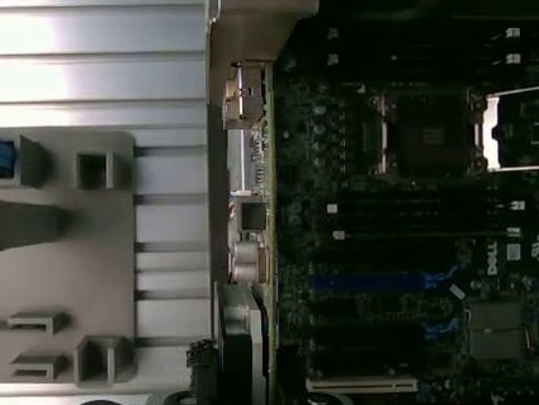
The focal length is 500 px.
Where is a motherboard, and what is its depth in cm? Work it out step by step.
Position in the image: (443, 252)
Endpoints: (443, 24), (443, 400)
Apparent size = 400 - 24 = 376 px
Physical size ≈ 30.4 cm
Depth = focal length × physical size / apparent size = 500 × 30.4 / 376 = 40.4 cm
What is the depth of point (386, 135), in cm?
39.4
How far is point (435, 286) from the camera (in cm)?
39.3
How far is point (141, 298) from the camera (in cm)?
41.7
